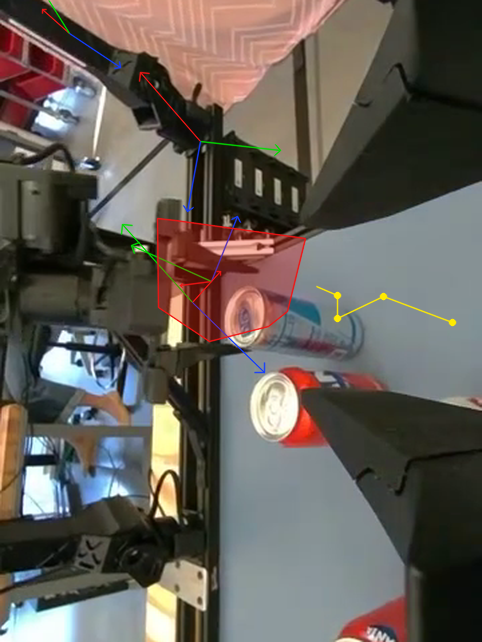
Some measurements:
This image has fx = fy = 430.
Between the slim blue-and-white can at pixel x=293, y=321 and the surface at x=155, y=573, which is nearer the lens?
the slim blue-and-white can at pixel x=293, y=321
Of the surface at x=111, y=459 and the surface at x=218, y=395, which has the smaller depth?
the surface at x=218, y=395
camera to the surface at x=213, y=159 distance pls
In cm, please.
66.8 cm
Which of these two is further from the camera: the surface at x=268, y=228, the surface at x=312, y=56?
the surface at x=312, y=56
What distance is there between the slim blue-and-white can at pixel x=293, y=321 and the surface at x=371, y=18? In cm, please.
184.8 cm
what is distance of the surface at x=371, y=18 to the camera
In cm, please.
172.9 cm
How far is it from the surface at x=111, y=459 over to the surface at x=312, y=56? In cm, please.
232.2 cm
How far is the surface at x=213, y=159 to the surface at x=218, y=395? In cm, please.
35.3 cm
